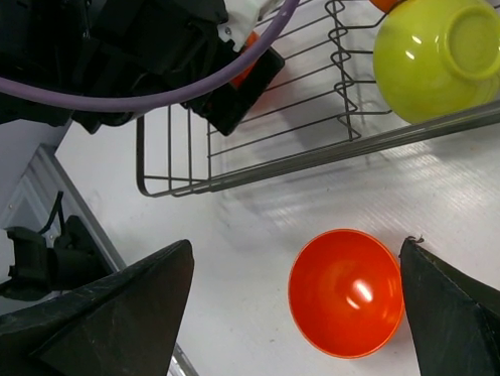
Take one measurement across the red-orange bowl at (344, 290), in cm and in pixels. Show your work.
True span ≈ 11.3 cm
Opposite edges: (346, 229), (346, 358)
Span in the image = 358 - 229 = 129 px
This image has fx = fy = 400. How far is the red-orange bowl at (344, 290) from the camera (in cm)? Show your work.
Depth = focal length * true span / span in the image = 400 * 11.3 / 129 = 35.0 cm
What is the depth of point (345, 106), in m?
0.429
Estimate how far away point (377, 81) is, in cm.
32.1
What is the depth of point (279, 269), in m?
0.450
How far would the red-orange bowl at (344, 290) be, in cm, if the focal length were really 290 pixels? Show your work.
Depth = focal length * true span / span in the image = 290 * 11.3 / 129 = 25.4 cm
